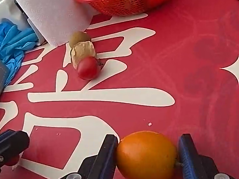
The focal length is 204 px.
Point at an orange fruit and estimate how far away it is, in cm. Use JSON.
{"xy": [146, 159], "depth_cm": 9.6}
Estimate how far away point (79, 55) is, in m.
0.197
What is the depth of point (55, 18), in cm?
23.8
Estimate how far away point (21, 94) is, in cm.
23.6
